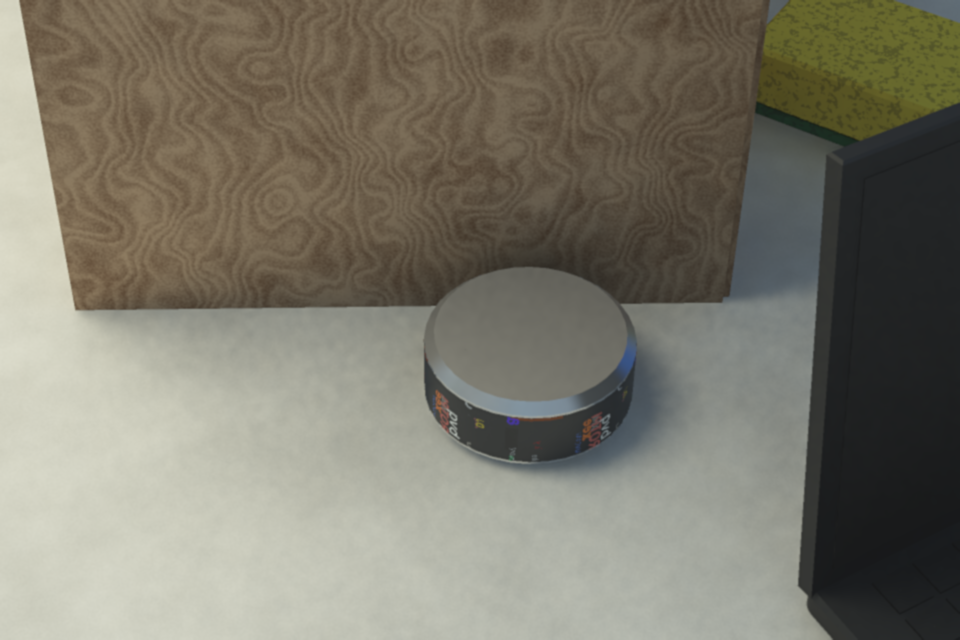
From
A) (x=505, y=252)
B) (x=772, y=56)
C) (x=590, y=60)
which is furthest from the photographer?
(x=772, y=56)

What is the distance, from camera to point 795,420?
79.1 centimetres

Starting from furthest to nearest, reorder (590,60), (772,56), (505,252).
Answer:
(772,56) > (505,252) > (590,60)

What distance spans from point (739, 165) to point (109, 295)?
0.27 m

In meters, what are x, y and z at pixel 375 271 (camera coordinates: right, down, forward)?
(-0.044, -0.020, 0.822)

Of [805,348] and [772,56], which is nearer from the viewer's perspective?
[805,348]

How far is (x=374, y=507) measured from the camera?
755 millimetres

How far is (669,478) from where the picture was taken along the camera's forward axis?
767 millimetres

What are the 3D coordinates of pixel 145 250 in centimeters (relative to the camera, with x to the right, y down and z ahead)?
(-13.9, -2.9, 81.0)

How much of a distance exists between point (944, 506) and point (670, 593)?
10.7 cm

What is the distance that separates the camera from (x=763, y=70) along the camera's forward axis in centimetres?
91.8

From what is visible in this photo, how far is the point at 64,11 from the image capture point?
72.7cm

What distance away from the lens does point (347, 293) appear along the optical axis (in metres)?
0.83

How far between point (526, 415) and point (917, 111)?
260mm

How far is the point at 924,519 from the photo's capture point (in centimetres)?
72.3

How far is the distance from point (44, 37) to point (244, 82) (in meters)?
0.08

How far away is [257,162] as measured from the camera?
0.78 metres

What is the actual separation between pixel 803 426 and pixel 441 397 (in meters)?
0.15

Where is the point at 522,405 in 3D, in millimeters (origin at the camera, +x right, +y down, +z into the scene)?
(16, 33, 748)

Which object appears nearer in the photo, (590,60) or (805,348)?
(590,60)

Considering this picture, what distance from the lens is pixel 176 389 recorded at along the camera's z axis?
0.80 metres

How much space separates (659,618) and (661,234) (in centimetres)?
17.4
